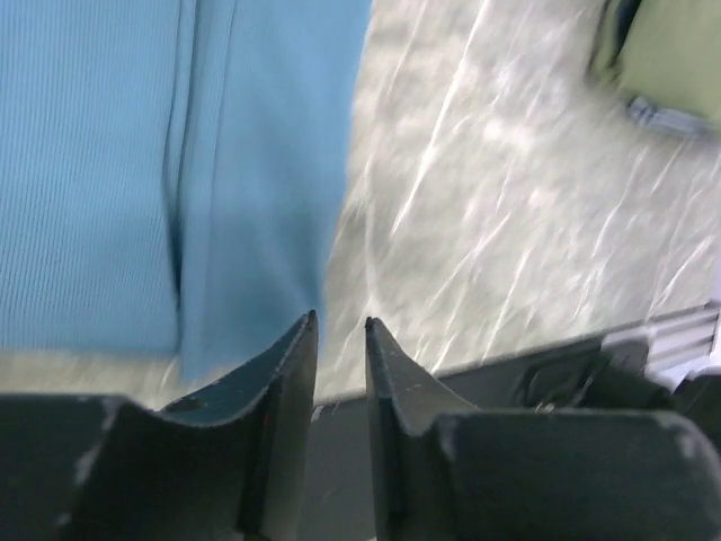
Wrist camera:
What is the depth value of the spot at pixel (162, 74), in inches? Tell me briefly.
From the lens, the spot at pixel (162, 74) is about 7.6 inches away.
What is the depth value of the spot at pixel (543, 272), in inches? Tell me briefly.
From the lens, the spot at pixel (543, 272) is about 14.4 inches away.
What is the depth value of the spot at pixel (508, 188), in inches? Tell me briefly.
From the lens, the spot at pixel (508, 188) is about 12.7 inches away.
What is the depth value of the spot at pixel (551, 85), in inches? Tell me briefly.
From the lens, the spot at pixel (551, 85) is about 12.7 inches away.
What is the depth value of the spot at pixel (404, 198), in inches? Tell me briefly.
From the lens, the spot at pixel (404, 198) is about 10.9 inches away.
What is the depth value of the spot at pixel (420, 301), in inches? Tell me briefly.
From the lens, the spot at pixel (420, 301) is about 11.9 inches away.
